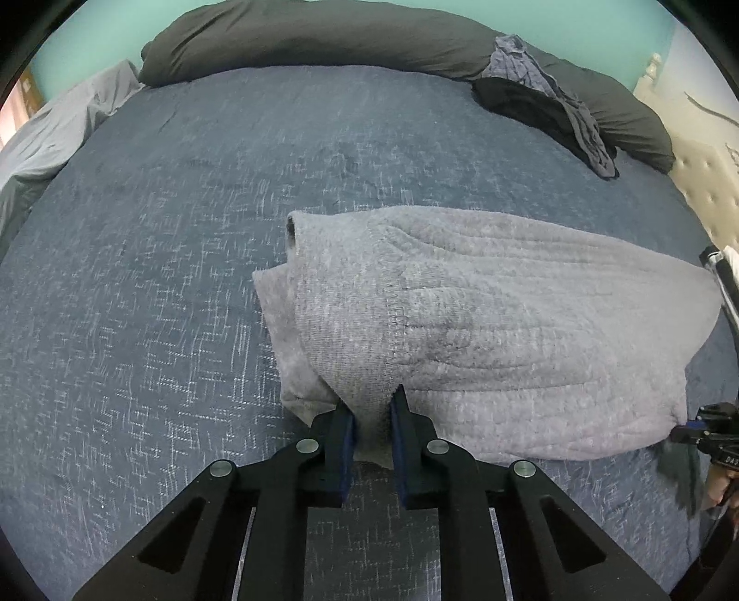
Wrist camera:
(1) What's the as-the-crow-flies distance from the spot at pixel (153, 396) to the spot at pixel (337, 438) in inches? Reply in plain English.
Solution: 5.5 inches or so.
(2) What's the as-the-crow-flies distance from the spot at pixel (290, 92) to the spot at pixel (233, 248) in inches? Reply in plain English.
Solution: 14.2 inches or so.
(3) What's the as-the-crow-flies distance from the spot at pixel (216, 102) to the spot at pixel (171, 247) in inches? Reply in plain English.
Solution: 13.9 inches or so.
(4) Figure out whether the spot at pixel (337, 438) or the spot at pixel (153, 396) is nearer the camera. Reply in plain English.
Solution: The spot at pixel (337, 438), I think.
